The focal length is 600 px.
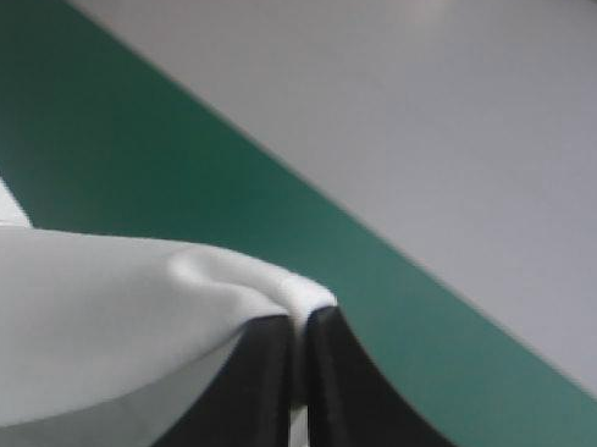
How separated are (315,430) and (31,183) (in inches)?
25.02

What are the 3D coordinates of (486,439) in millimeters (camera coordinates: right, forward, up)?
(197, 657, -226)

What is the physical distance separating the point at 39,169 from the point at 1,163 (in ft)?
0.13

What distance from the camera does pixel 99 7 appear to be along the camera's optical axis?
220.0cm

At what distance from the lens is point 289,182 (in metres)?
0.81

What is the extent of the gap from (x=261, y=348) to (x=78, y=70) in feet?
2.62

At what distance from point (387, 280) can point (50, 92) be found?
487mm

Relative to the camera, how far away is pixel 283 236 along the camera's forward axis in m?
0.74

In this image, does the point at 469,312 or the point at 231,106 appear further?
the point at 231,106

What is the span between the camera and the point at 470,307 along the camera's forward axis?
774 mm

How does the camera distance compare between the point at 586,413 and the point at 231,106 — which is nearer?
the point at 586,413

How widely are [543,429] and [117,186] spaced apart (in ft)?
1.81

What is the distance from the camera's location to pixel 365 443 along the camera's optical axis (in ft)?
0.24

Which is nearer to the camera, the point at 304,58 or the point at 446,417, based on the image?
the point at 446,417

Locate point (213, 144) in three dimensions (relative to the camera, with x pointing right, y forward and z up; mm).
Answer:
(-114, 799, 105)

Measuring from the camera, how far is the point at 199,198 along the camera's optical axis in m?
0.73

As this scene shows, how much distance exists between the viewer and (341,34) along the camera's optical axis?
8.768 ft

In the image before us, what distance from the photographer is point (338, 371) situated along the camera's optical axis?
92mm

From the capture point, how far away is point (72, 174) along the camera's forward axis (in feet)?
2.25

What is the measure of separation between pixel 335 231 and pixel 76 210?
1.030ft

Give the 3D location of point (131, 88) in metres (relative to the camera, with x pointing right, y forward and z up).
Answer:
(-0.230, 0.817, 0.185)
